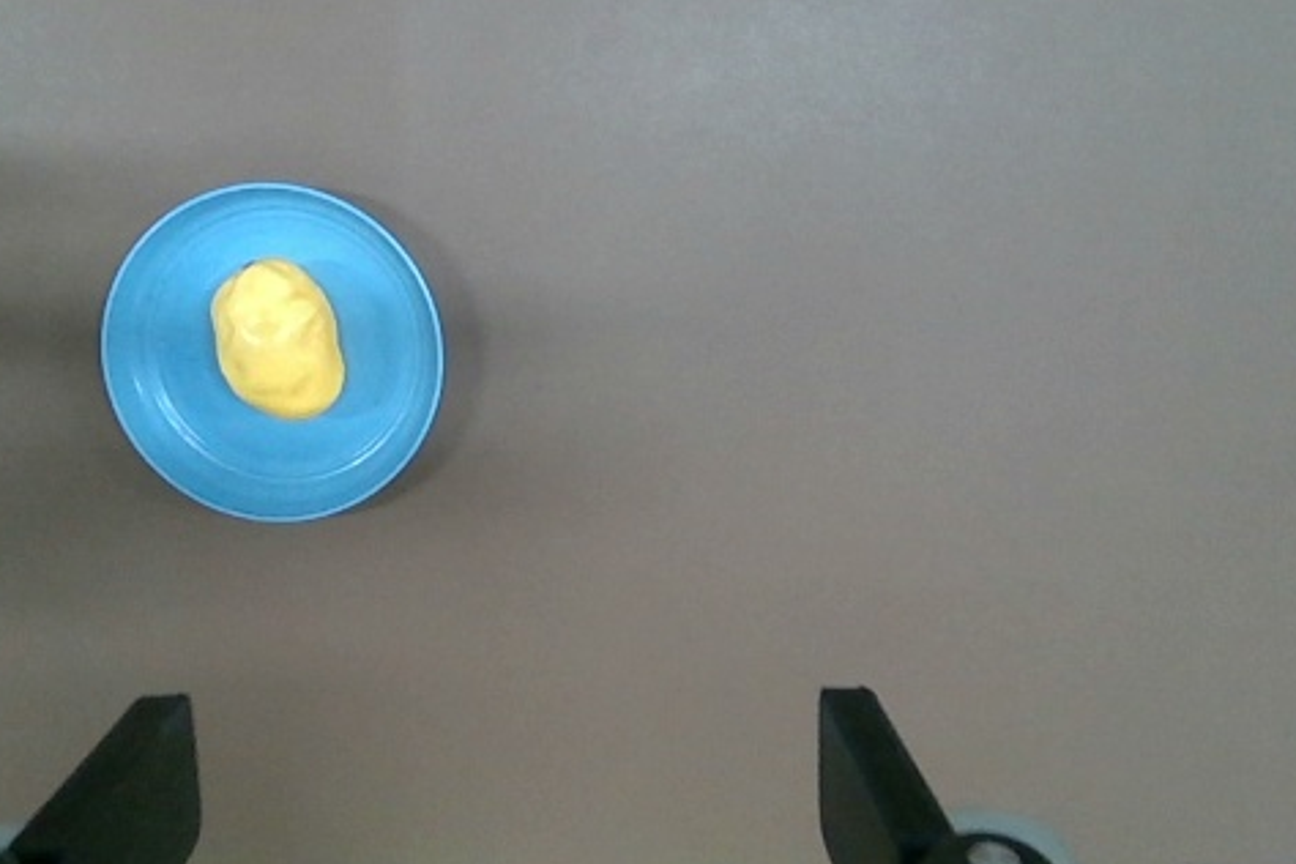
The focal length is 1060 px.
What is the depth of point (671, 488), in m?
0.635
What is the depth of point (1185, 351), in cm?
61.8
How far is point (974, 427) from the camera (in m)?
0.627
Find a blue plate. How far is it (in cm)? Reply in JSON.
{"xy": [252, 463], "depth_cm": 62.8}
